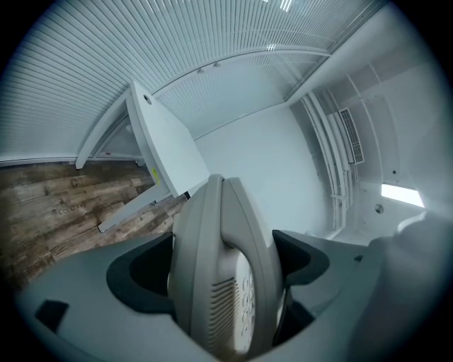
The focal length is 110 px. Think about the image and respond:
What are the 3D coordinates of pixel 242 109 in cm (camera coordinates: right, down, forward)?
(22.1, -97.6, 130.4)

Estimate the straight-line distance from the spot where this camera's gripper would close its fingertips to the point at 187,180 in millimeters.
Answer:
439

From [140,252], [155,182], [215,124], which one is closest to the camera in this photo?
[140,252]

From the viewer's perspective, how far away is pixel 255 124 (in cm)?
156.0

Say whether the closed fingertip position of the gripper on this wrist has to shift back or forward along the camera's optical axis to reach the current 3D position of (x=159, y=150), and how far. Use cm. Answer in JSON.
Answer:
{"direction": "forward", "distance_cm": 25.3}

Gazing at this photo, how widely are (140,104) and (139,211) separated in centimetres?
94.0

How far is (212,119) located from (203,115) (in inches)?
9.05

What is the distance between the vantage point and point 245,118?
1532mm

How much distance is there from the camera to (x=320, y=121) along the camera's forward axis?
1409 mm

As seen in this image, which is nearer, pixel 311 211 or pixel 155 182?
pixel 155 182

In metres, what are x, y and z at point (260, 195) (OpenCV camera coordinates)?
(0.565, 0.247, 1.733)

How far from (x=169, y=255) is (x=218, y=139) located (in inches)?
63.83

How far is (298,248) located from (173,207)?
61.84 inches

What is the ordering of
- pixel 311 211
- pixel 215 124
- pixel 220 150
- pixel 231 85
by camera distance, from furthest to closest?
1. pixel 311 211
2. pixel 220 150
3. pixel 215 124
4. pixel 231 85

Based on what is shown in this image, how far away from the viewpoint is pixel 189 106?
29.93 inches

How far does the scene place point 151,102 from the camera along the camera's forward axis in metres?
0.433

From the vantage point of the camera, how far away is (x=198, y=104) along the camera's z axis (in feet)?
2.660

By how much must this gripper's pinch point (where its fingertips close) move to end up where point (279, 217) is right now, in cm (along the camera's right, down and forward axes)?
(97.3, 63.8, 172.8)

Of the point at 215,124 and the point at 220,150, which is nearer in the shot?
the point at 215,124

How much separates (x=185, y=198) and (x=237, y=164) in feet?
3.487

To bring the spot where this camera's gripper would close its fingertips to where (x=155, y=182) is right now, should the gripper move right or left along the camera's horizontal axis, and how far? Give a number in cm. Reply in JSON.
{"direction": "left", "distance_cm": 28.1}

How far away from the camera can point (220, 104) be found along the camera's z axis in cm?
97.2

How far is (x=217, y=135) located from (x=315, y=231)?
9.963 feet

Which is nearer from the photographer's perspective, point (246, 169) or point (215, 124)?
point (215, 124)

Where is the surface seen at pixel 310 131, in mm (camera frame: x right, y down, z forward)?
(1649, -972, 1694)

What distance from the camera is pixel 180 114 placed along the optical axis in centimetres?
81.4

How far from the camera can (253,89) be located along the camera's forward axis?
0.908 metres
